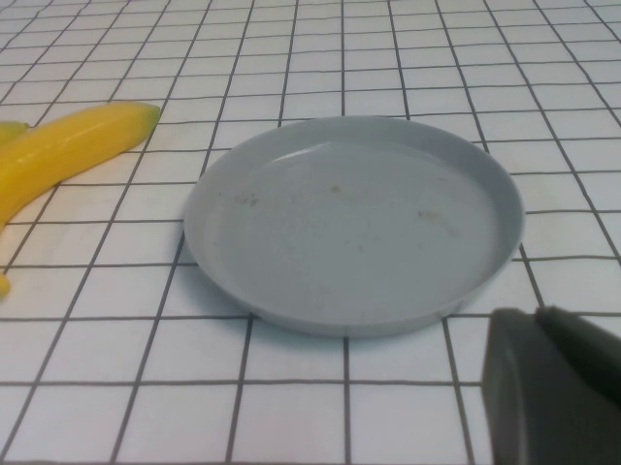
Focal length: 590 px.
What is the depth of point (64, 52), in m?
0.566
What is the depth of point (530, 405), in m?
0.081
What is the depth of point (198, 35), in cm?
57.8
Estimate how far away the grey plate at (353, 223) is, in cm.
31.8
